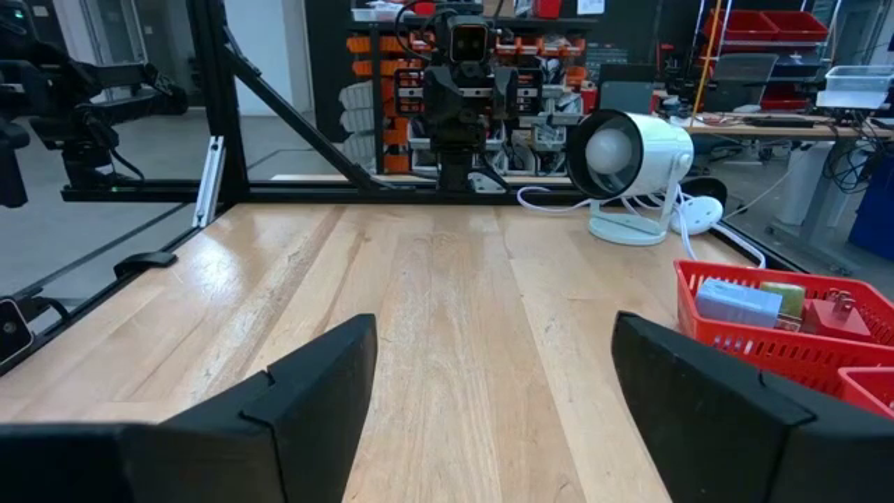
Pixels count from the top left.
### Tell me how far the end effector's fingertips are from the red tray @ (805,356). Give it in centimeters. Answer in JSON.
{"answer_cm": 31.1}

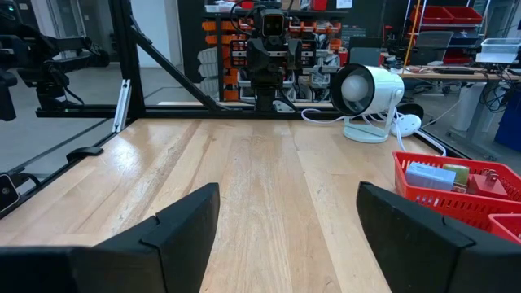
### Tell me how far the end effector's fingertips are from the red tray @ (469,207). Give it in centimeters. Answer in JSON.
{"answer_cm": 31.1}

